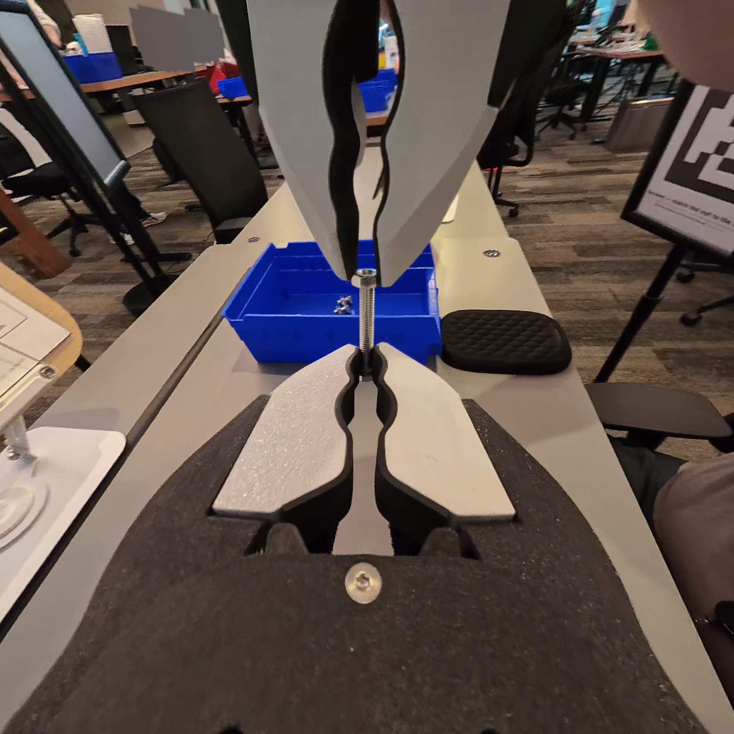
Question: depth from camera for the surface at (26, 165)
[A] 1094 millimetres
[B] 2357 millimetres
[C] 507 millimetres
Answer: B

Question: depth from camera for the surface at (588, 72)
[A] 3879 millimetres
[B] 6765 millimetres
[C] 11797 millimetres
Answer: A

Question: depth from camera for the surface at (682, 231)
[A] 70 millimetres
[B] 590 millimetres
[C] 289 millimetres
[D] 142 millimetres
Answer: B

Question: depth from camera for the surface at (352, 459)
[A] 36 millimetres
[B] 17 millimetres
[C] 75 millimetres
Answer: C

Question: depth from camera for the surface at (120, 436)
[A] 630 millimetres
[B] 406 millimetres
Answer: B

